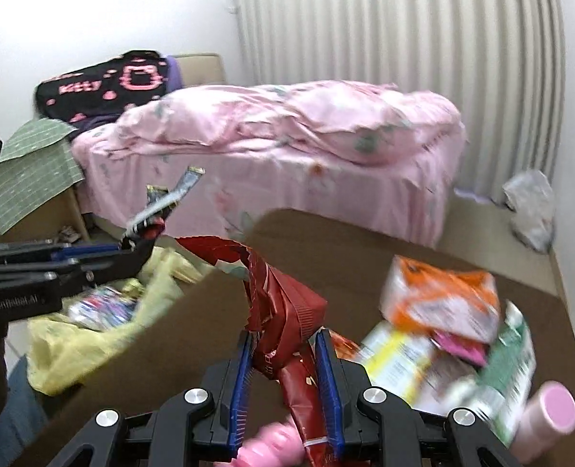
depth of the spot at pixel column 84, row 154: 129.8 centimetres
the spot at pixel column 163, row 204 depth from viewpoint: 19.3 centimetres
nearer the camera, the spot at pixel column 453, row 380 or the spot at pixel column 348, row 437: the spot at pixel column 348, row 437
sensor-to-spot at pixel column 438, row 220 distance: 64.9 centimetres
further back: the spot at pixel column 98, row 72 or the spot at pixel column 287, row 369: the spot at pixel column 98, row 72
estimated 3D distance, the spot at pixel column 453, row 380 to the spot at pixel column 98, row 72: 225.4 centimetres
